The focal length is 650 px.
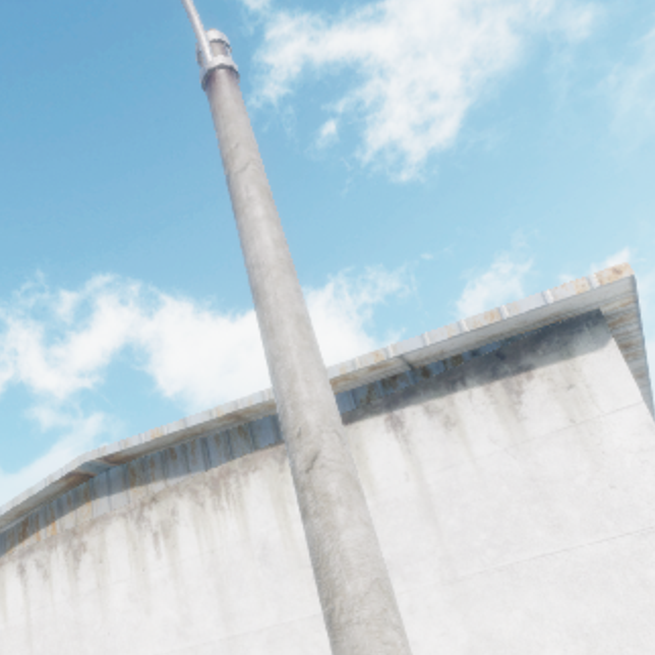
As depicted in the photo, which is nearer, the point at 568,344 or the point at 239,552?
the point at 568,344

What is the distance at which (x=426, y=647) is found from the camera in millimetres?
8100

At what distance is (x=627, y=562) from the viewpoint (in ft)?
25.2

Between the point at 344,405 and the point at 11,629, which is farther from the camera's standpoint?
the point at 11,629

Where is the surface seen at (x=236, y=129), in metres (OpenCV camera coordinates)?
(-0.67, -1.33, 4.79)

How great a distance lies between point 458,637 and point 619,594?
1.84m

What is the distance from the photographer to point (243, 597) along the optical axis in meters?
9.37

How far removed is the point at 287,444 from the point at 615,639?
5765 mm

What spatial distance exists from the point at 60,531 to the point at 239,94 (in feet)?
31.4

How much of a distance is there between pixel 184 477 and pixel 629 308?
6.80 meters

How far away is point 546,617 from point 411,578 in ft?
5.29

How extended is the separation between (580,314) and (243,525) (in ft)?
17.9

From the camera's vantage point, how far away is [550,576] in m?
7.91

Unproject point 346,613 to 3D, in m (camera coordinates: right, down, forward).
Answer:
(0.10, 1.42, 3.11)

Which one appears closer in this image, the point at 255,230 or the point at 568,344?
the point at 255,230

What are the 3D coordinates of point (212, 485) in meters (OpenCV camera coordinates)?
(-1.89, 2.61, 10.34)

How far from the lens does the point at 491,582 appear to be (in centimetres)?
812

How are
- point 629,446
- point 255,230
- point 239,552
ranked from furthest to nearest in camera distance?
point 239,552
point 629,446
point 255,230

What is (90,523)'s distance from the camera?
1117cm

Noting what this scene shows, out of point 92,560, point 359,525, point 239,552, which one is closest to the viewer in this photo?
point 359,525

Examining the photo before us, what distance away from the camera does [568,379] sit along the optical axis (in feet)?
28.7

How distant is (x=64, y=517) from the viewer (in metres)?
11.5

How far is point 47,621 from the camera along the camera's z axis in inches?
424
